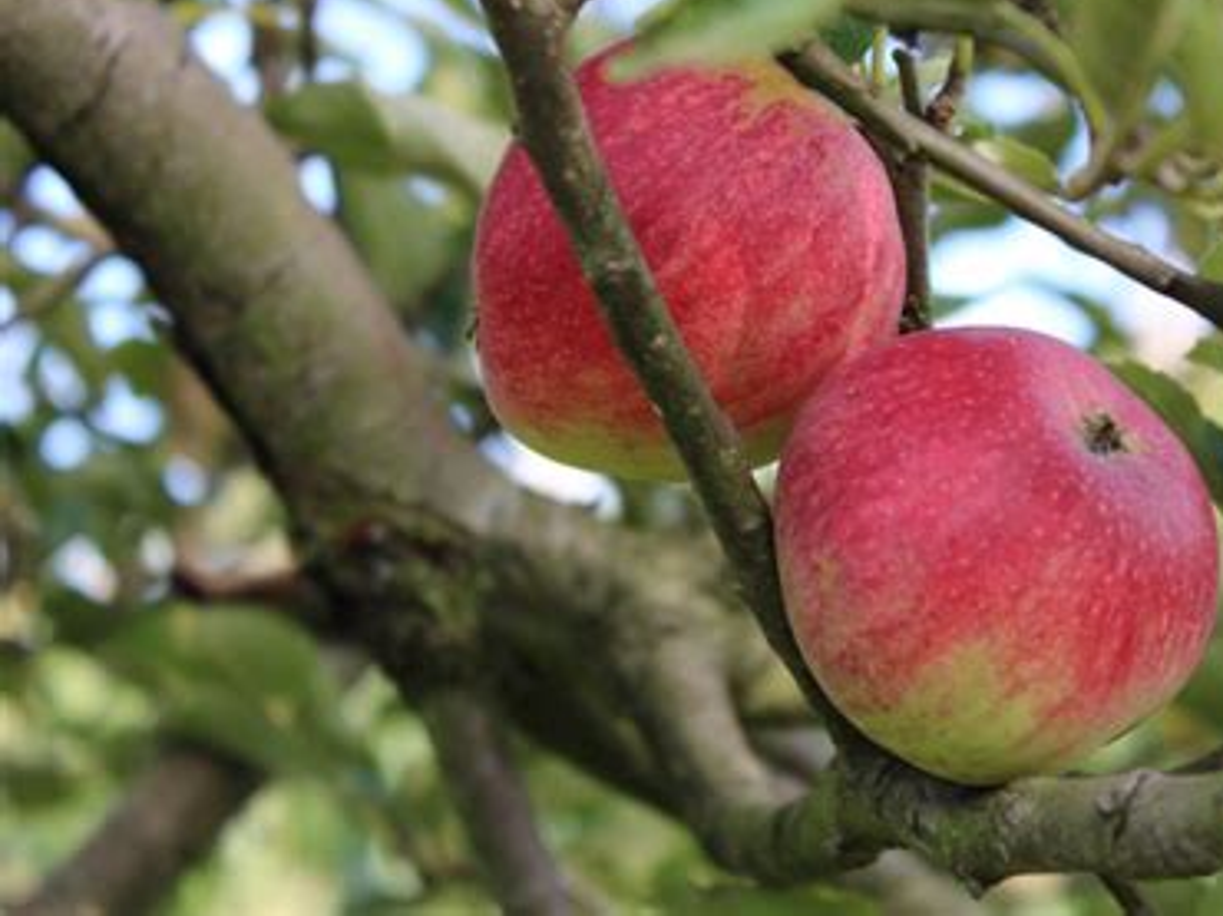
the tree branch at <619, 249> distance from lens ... 53.3 centimeters
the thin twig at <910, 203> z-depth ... 62.3 centimeters
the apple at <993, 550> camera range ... 56.4 centimeters
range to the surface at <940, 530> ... 56.4 centimeters
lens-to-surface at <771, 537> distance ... 59.2 centimeters
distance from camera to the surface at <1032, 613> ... 56.5 centimeters
